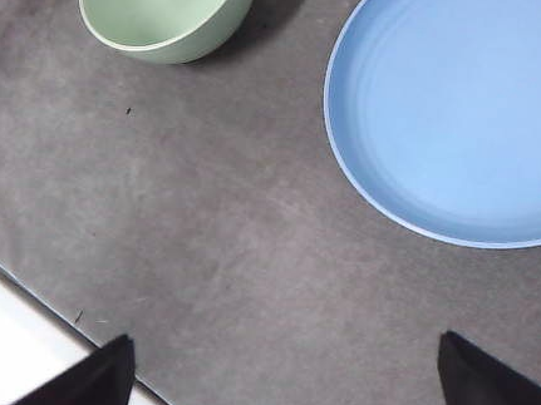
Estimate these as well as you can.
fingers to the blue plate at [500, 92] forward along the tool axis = 23.9 cm
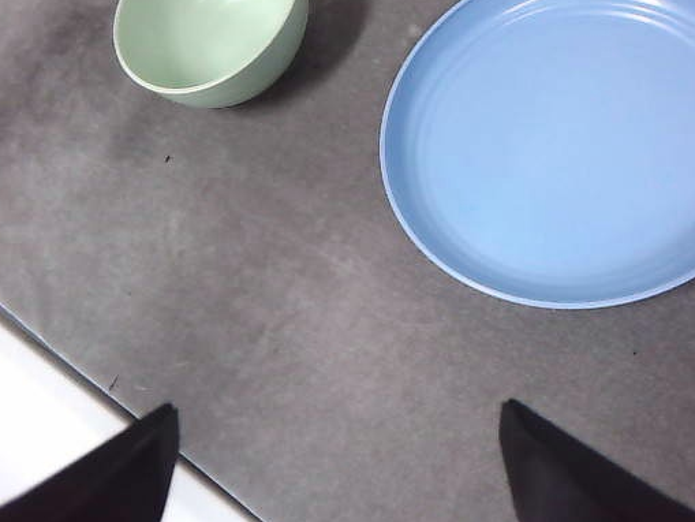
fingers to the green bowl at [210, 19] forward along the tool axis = 38.6 cm
